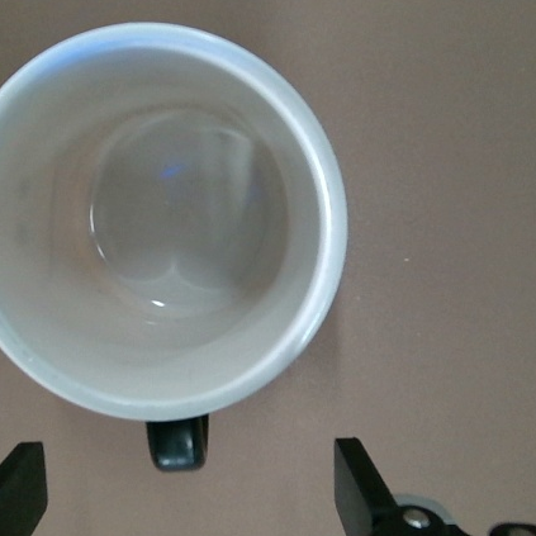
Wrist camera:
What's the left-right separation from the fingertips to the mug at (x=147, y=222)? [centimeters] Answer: 2.0 left
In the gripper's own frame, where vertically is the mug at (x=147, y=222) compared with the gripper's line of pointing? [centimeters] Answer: 7.4 up
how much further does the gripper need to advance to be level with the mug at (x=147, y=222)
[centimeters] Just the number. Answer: 4.7
